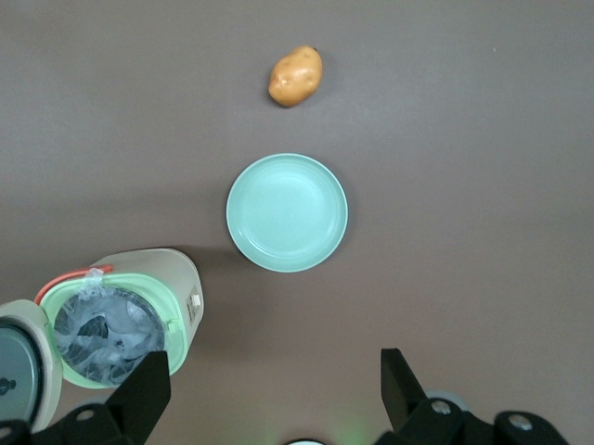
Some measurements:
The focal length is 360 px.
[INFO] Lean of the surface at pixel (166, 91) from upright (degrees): 90 degrees
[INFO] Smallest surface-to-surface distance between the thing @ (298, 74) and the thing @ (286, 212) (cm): 7.5 cm
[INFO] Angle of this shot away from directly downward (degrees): 12 degrees
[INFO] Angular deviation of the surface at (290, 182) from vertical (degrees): 88 degrees
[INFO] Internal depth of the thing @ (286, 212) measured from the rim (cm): 1.3 cm
